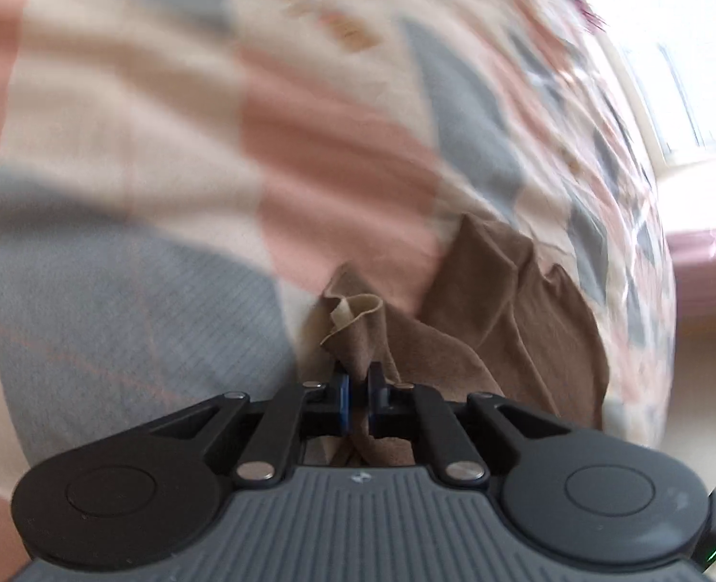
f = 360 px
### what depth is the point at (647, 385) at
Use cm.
54.2 cm from the camera.

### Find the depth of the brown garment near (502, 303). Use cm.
Roughly 22.7 cm from the viewpoint.

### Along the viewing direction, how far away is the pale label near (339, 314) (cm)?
17.0 cm or so.

